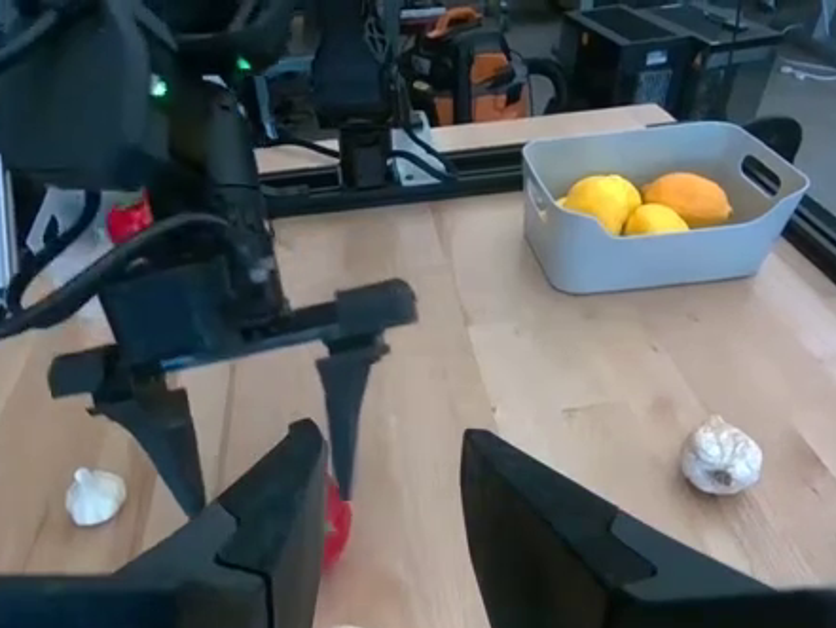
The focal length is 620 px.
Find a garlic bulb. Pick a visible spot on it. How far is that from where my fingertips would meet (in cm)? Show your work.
Where the fingertips would meet: pixel (402, 450), depth ≈ 10.9 cm
Garlic bulb: pixel (721, 461), depth ≈ 34.4 cm
Forward = object depth − fingertip depth = 34.4 − 10.9 = 23.5 cm
Right of the fingertips ≈ 20.3 cm
Down from the fingertips ≈ 4.7 cm
Total distance = √(forward² + right² + down²) = √(23.5² + 20.3² + 4.7²) = 31.4 cm
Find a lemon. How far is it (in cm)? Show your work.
Location: (653, 219)
Opposite edges: (628, 219), (681, 219)
Apparent size = 681 − 628 = 53 px
Actual size ≈ 4.2 cm
Distance = focal length × actual size / apparent size = 620 × 4.2 / 53 = 49.1 cm
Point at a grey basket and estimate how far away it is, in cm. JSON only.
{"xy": [594, 262], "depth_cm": 48.9}
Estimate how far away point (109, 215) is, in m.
0.607
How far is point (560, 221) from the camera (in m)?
0.479
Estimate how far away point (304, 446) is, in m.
0.096
